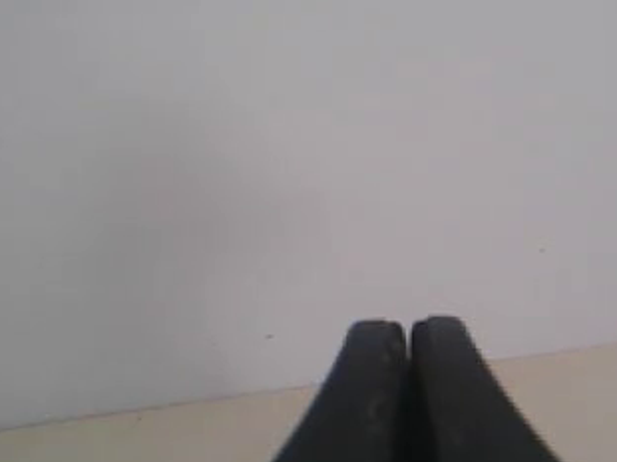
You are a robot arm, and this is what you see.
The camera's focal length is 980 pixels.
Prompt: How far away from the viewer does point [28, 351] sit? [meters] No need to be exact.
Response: 0.74

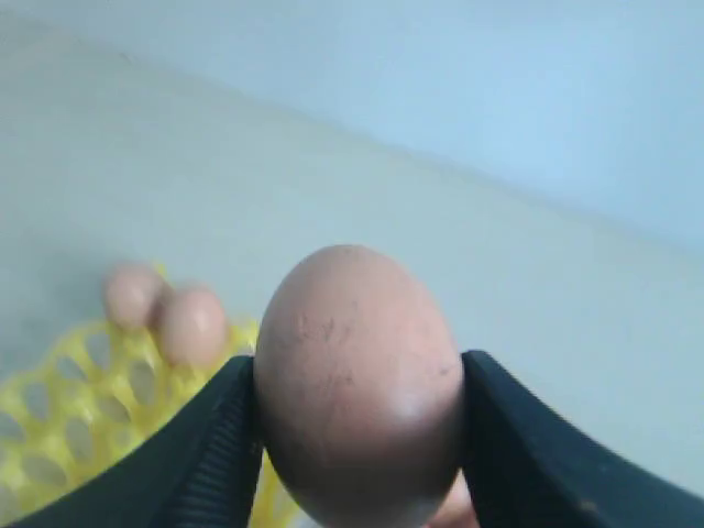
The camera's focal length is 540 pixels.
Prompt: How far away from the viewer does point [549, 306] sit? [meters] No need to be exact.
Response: 0.43

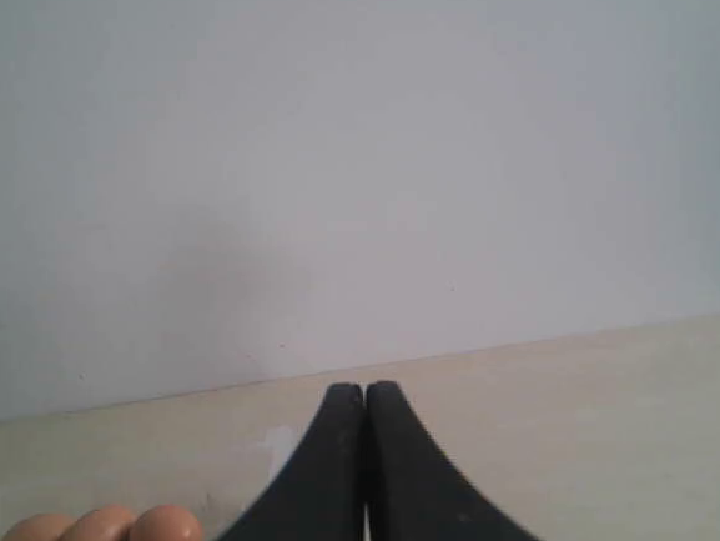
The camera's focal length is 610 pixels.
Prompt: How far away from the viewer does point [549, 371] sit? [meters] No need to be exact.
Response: 0.65

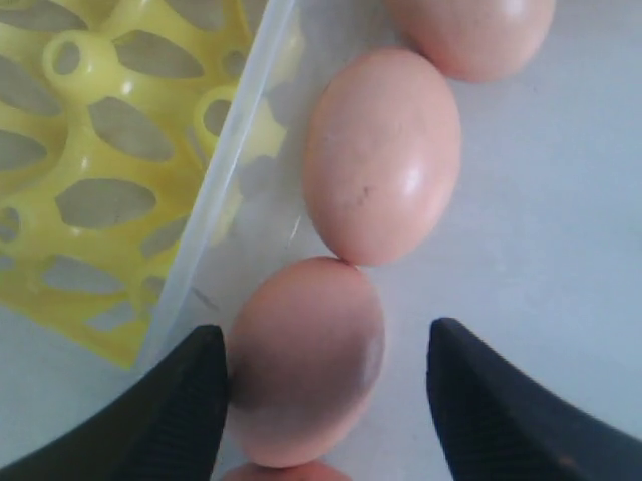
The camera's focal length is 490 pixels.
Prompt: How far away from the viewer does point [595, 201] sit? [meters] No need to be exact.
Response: 0.15

